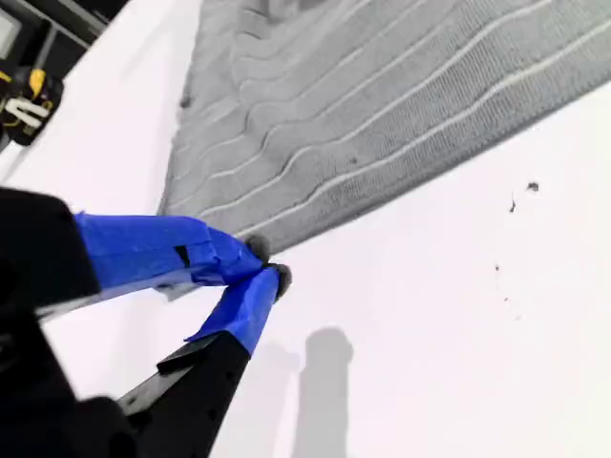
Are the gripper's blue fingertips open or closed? Closed
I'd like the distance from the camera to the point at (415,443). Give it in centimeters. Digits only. 13.3
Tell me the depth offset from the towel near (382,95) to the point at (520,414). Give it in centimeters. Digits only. -8.6
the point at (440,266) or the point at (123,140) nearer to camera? point at (440,266)
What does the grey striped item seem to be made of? It seems to be made of soft woven or knitted fabric.
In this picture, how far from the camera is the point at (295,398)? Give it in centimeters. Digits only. 16.8
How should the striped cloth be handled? Pinch it gently by an edge or corner and lift slowly so it doesn't bunch up.
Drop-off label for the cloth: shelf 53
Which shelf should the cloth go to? The cloth should go to shelf 53.
